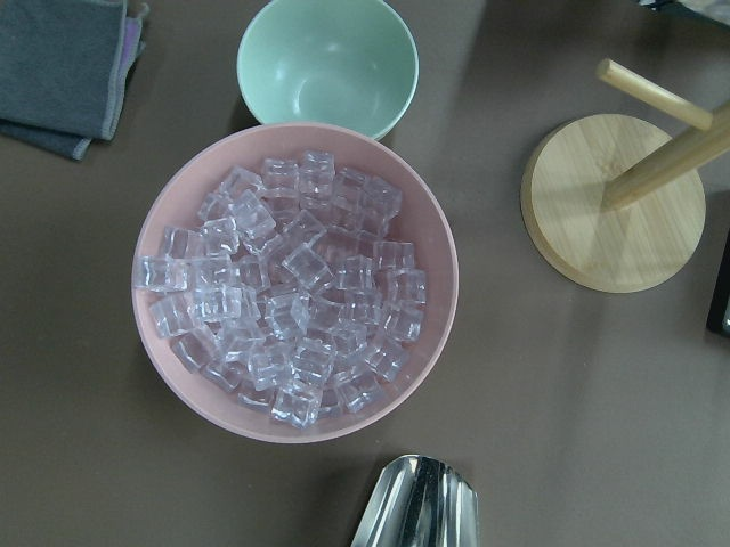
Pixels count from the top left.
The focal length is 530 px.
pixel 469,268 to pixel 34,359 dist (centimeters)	34.1
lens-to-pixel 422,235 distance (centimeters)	35.4
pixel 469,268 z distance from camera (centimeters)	42.1
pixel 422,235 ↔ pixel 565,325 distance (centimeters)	14.9
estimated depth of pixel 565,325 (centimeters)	41.4
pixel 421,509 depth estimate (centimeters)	36.8
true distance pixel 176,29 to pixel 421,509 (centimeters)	43.5
